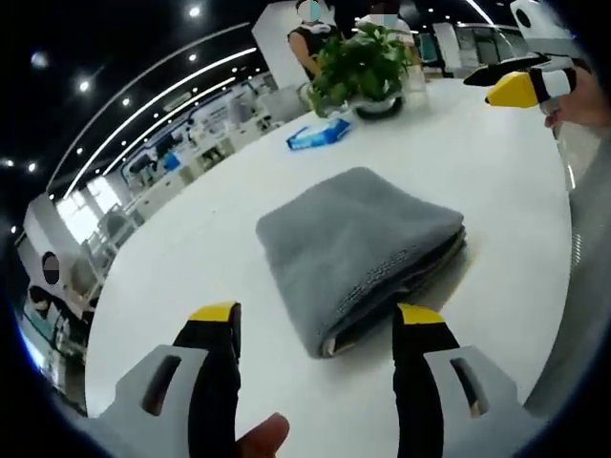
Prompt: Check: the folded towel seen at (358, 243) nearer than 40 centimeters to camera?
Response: Yes.

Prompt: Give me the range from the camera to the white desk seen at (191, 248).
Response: Depth: 36.5 centimeters.

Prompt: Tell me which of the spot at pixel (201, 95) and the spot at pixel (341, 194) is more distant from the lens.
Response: The spot at pixel (201, 95), by depth.

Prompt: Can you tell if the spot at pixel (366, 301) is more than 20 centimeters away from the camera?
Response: No.

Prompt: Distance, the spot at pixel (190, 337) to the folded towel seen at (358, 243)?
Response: Straight line: 12.7 centimeters.

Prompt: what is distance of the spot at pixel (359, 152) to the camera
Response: Approximately 40.3 centimeters.

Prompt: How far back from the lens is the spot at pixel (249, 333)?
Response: Approximately 17.9 centimeters.

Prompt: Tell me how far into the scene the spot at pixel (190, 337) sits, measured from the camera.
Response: Looks like 6.6 centimeters.

